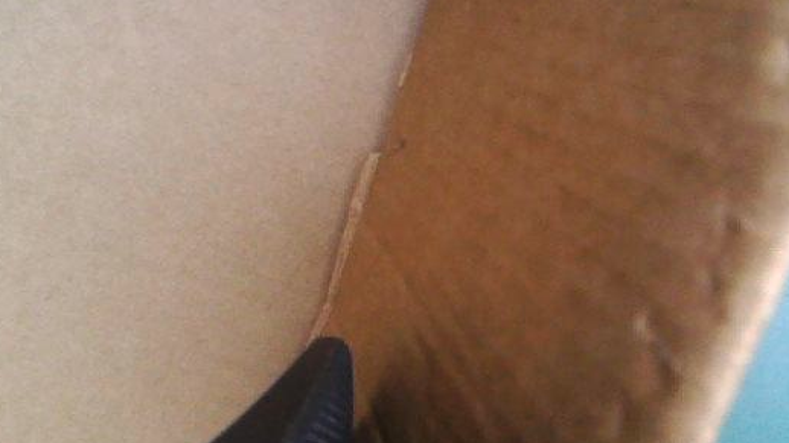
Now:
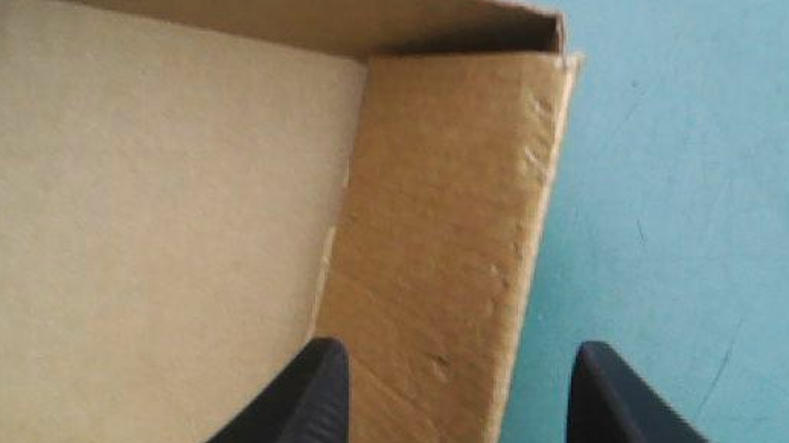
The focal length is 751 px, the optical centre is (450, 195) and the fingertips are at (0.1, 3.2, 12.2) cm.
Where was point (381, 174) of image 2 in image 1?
[452, 66]
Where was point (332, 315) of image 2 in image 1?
[350, 303]
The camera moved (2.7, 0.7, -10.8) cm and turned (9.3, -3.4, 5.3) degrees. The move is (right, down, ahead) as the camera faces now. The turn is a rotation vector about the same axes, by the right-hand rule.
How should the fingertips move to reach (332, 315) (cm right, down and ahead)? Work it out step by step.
Match in image 1: (350, 303)
Lens distortion: small
Corrected for the turn = (350, 303) rotated by (-9.3, 3.4, -5.3) degrees = (409, 438)
Shift in y = 438 - 315 = 123 px
Pixels from centre = 438 - 195 = 243 px
Depth = (focal length * move down - pixels from centre * move ahead) / shift = (751 * 0.7 - 243 * (-10.8)) / 123 = (525.7 - (-2624.4)) / 123 = 3150.1 / 123 = 25.6 cm
Right of the camera = (x - centre x) * depth / focal length = (332 - 450) * 25.6 / 751 = -4.0 cm
Down from the camera = (y - centre y) * depth / focal length = (315 - 195) * 25.6 / 751 = 4.1 cm
From the fingertips = (right, down, depth) - fingertips = (-4.0, 4.1, 25.6) - (0.1, 3.2, 12.2) = (-4.1, 0.9, 13.4) cm
Would the fingertips close on that exact spot? no
